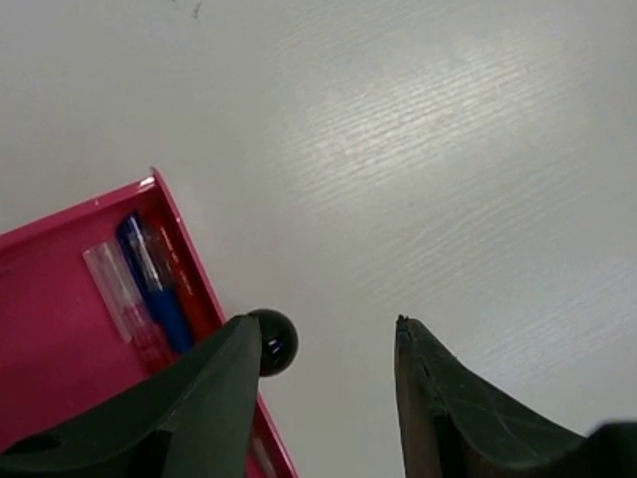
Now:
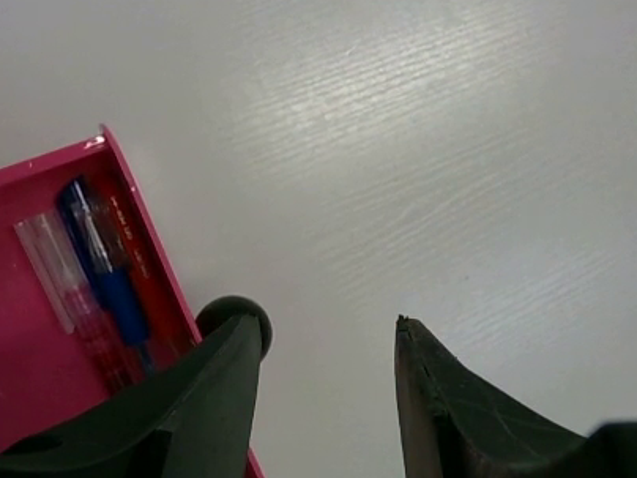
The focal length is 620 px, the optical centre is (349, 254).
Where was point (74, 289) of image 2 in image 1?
[131, 305]
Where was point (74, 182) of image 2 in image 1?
[130, 215]
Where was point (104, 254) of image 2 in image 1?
[156, 276]
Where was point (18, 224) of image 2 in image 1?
[85, 252]
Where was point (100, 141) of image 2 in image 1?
[150, 181]
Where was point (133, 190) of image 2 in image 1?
[178, 220]
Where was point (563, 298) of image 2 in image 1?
[575, 310]
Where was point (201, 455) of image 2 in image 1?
on the gripper
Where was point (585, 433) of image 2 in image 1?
on the gripper
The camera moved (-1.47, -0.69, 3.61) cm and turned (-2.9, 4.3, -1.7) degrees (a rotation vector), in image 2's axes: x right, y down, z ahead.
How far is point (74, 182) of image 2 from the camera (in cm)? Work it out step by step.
In image 1: (130, 215)
Lens distortion: small
Corrected for the turn = (130, 215) rotated by (2.9, -4.3, 1.7) degrees = (77, 174)
Parallax in y = 174 - 182 = -8 px, too small to triangulate
Estimated depth: about 22.1 cm
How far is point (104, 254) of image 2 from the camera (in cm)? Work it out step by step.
In image 1: (156, 276)
Lens distortion: small
Corrected for the turn = (156, 276) rotated by (2.9, -4.3, 1.7) degrees = (104, 238)
Parallax in y = 238 - 254 = -16 px
Pixels from centre = 238 - 254 = -16 px
Depth = (focal length * move down - pixels from centre * move ahead) / parallax = (620 * (-0.69) - (-16) * 3.61) / (-16) = (-427.8 - (-57.76)) / (-16) = -370.04 / (-16) = 23.1 cm
